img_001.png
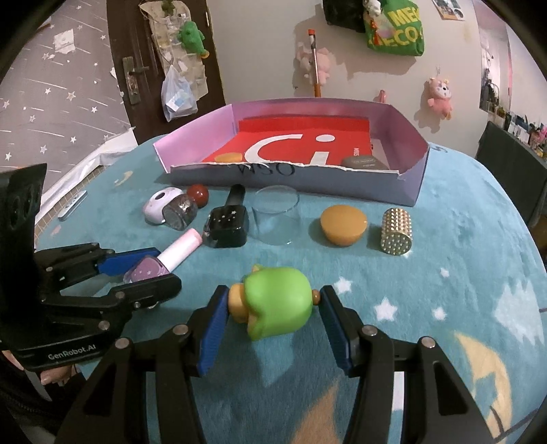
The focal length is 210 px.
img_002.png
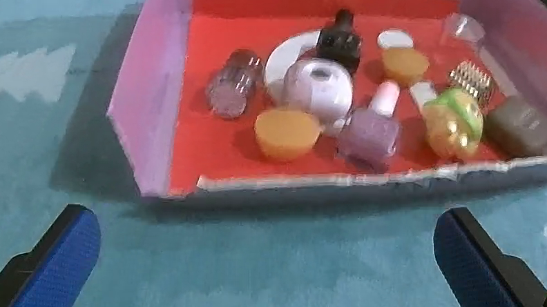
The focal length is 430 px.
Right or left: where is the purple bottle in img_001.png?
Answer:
left
